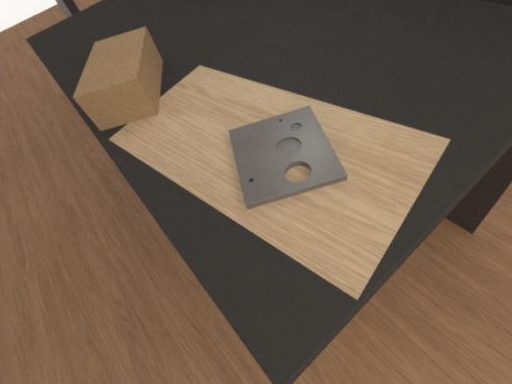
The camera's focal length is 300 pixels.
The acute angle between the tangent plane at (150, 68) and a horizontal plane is 90 degrees.
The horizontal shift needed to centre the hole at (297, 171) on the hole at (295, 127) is 0.087m.
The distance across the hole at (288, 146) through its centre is 0.037m.
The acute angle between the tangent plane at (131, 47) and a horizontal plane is 0 degrees.
